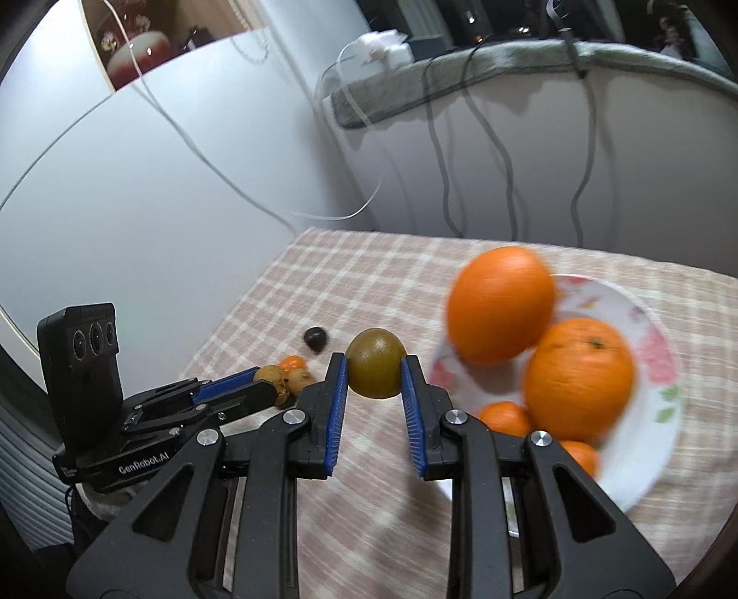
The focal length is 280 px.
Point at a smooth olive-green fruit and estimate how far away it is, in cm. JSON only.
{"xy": [376, 368], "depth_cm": 11.8}
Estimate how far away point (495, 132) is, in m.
0.342
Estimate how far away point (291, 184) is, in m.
0.468
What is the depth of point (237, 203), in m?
0.397
